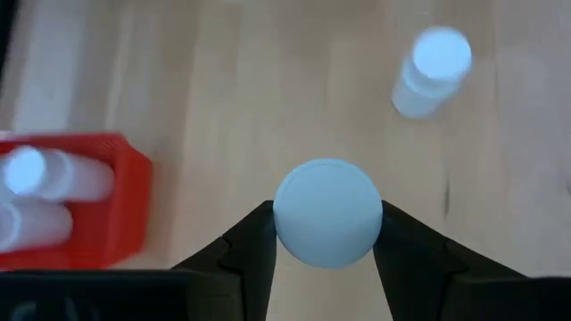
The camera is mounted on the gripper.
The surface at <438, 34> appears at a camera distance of 18.3 cm.
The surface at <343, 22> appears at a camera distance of 26.9 cm.
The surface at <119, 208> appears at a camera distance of 23.1 cm.
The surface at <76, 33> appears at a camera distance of 31.6 cm.
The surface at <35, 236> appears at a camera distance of 23.7 cm.
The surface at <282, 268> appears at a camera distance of 24.0 cm.
